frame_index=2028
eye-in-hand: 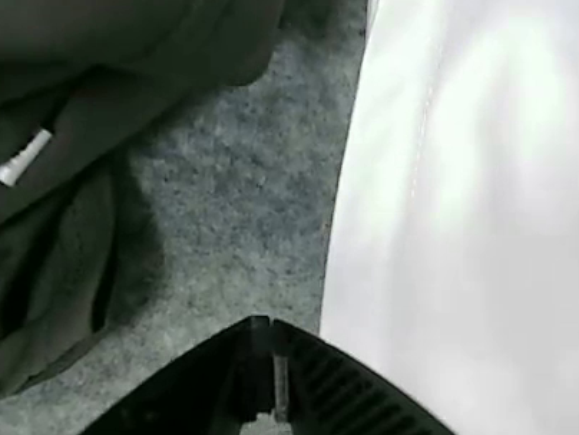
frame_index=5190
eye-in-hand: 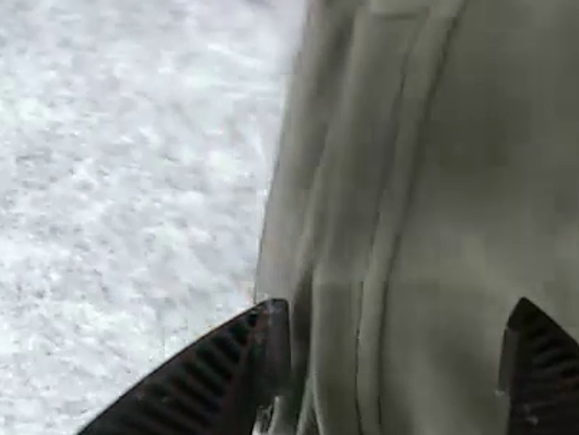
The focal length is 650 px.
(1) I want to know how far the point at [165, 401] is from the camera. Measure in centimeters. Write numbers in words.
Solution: Ten centimetres.
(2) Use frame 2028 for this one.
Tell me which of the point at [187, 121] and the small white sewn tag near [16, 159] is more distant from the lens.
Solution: The point at [187, 121].
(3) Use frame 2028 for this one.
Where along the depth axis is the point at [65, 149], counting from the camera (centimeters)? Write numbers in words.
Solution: Fourteen centimetres.
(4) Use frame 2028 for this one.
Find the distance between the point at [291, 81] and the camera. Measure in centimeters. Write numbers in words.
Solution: Sixteen centimetres.
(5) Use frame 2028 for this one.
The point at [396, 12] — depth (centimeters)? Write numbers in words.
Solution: Sixteen centimetres.
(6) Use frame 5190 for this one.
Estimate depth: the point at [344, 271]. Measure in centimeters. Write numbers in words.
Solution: Fourteen centimetres.
